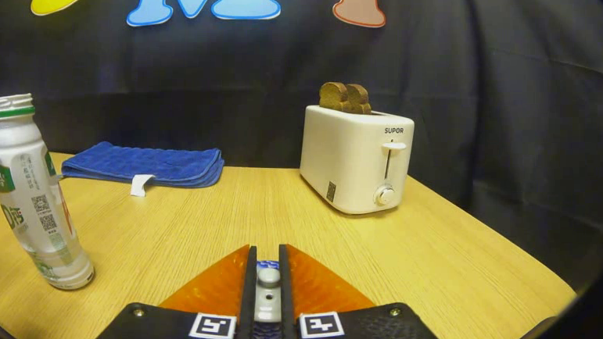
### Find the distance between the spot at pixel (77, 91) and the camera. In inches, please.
about 17.3 in

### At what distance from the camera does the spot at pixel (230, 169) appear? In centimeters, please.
about 55.1 cm

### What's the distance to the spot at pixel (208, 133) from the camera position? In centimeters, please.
about 56.2 cm

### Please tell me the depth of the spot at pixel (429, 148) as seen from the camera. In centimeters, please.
about 62.6 cm

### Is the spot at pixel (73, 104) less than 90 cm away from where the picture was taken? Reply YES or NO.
YES

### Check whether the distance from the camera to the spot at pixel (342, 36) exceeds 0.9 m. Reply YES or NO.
NO

